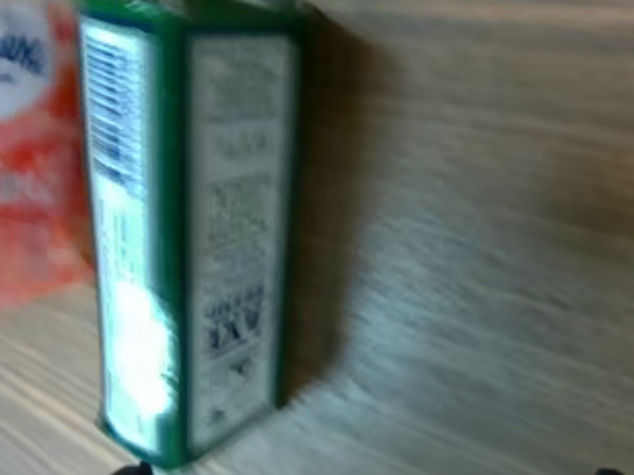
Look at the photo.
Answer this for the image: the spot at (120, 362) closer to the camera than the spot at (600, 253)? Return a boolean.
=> false
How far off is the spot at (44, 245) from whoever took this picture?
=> 17.2 cm.
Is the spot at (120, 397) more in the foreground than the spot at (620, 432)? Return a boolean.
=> false
